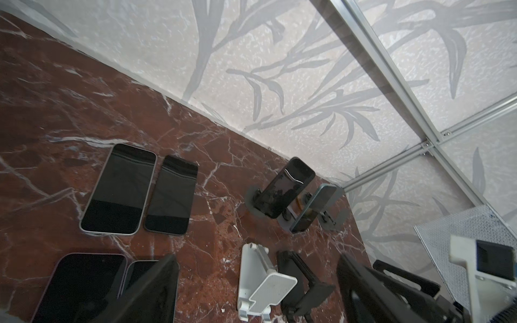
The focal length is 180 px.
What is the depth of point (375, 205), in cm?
79.6
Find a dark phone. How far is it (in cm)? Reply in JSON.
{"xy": [167, 218], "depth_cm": 32.0}
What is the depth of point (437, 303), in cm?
17.9
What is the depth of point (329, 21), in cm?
40.7
